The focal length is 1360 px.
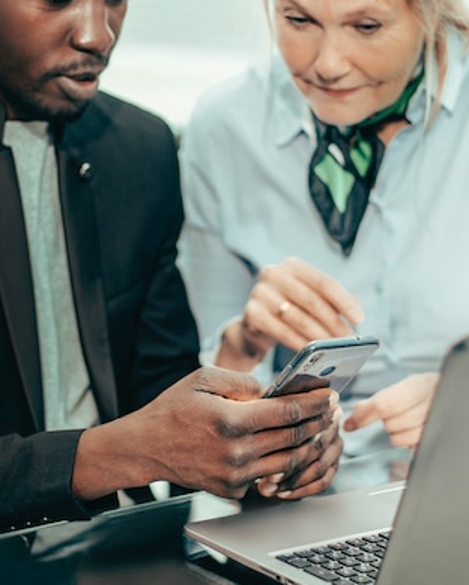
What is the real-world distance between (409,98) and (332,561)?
36.5 inches

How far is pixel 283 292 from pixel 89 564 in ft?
1.74

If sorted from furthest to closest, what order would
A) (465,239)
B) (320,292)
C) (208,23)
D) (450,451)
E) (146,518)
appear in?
(208,23)
(465,239)
(320,292)
(146,518)
(450,451)

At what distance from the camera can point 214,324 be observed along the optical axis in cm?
202

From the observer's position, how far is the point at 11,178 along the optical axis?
1.60 m

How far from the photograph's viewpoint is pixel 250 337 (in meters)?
1.75

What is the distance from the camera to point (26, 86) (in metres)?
1.59

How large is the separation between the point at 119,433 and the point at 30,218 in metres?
0.47

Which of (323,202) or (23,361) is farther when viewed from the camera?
(323,202)

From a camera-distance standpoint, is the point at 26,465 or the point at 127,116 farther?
the point at 127,116

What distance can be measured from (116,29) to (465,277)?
0.62m

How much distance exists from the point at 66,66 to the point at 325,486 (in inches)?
22.6

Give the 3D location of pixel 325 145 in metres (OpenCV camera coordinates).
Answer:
(0.13, -0.21, 1.92)

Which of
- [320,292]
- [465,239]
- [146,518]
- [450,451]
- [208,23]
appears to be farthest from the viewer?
[208,23]

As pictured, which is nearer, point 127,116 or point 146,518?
point 146,518

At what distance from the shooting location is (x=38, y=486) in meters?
1.31

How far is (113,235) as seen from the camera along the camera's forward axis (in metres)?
1.75

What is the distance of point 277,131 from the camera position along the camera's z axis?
1.99 metres

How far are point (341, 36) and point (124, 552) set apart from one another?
0.82 m

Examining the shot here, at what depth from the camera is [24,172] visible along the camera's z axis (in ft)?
5.55

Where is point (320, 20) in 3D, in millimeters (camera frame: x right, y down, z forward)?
(111, -351, 1750)

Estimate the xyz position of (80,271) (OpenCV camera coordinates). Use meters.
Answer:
(-0.19, -0.03, 1.67)

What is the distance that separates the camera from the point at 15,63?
1.57m
